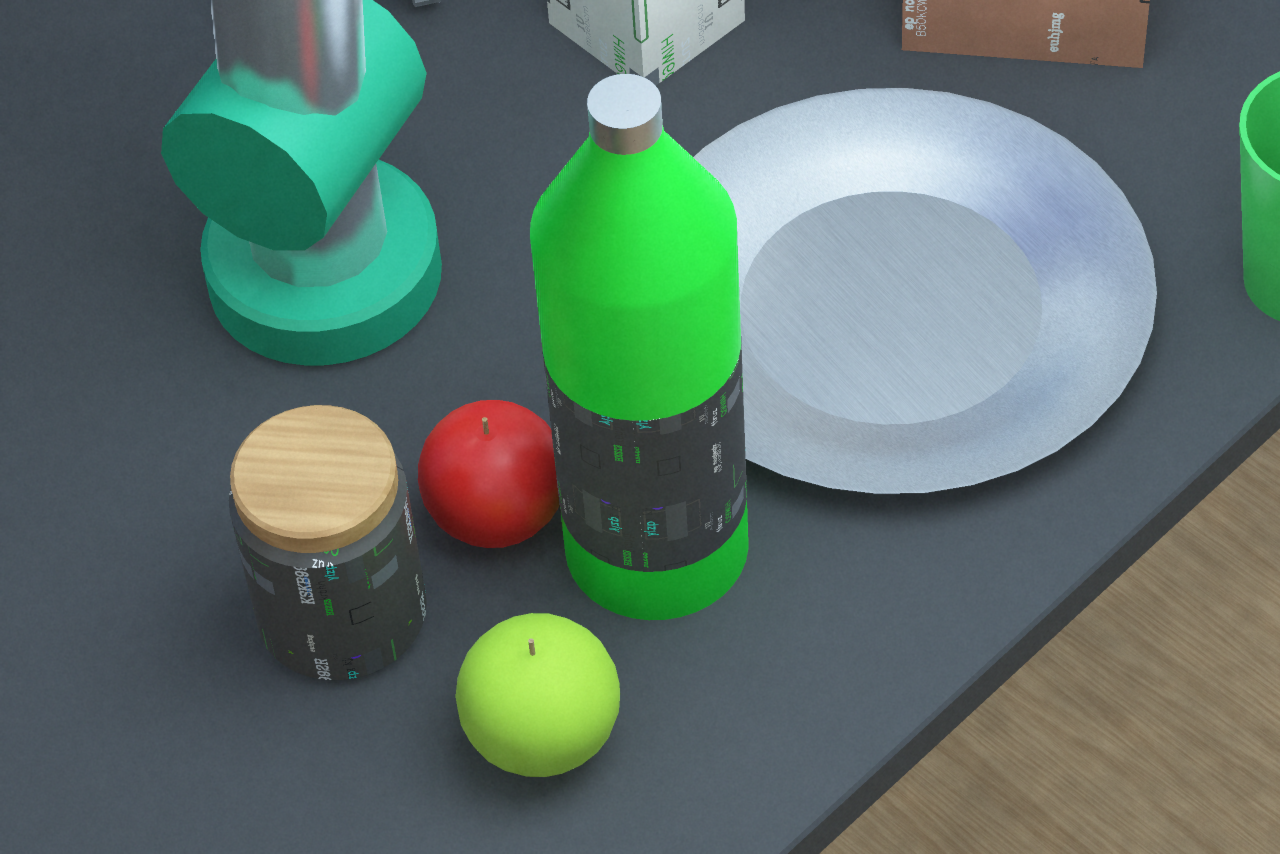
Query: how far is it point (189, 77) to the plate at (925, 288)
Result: 0.42 meters.
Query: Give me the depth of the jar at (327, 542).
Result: 1.49 meters.
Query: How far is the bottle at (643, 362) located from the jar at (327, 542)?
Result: 0.17 meters.
